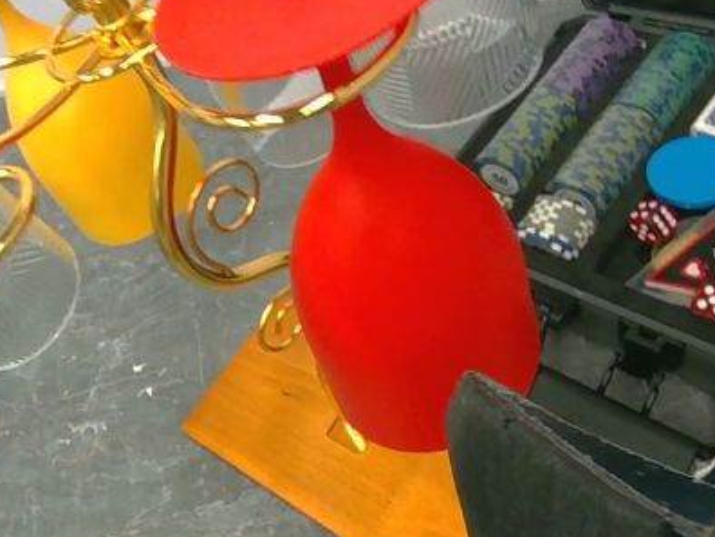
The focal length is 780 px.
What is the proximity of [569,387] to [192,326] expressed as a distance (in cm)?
27.4

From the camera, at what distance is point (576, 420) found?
44.9cm

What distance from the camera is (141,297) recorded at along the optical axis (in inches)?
24.15

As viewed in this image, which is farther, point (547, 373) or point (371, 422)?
point (547, 373)

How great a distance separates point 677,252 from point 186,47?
354 millimetres

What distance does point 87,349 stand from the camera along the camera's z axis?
1.958 feet

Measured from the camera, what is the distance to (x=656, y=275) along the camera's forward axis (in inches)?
17.81

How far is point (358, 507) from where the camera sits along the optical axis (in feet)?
1.473

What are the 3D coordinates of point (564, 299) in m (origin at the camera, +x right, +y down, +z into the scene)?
(0.113, 0.018, 0.461)

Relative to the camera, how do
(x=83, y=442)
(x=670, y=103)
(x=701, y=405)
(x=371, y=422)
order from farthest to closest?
1. (x=83, y=442)
2. (x=670, y=103)
3. (x=701, y=405)
4. (x=371, y=422)

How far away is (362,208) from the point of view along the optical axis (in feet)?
0.752

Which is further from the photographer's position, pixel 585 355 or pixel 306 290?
pixel 585 355

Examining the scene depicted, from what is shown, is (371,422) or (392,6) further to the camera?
(371,422)

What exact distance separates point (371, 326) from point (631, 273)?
0.877 ft

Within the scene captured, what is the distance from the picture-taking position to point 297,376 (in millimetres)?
510

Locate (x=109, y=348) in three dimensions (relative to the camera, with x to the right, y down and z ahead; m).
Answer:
(-0.196, 0.063, 0.592)

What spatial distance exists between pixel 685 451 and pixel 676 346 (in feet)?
0.173

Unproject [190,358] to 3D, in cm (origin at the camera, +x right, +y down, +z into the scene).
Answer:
(-12.4, 6.7, 56.5)

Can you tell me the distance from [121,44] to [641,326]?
1.019 feet

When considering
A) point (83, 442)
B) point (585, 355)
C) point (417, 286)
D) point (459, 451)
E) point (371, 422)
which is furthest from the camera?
point (83, 442)

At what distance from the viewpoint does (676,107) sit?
50.7 cm

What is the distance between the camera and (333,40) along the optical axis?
162 millimetres

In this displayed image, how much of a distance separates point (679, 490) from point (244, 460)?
0.415 metres
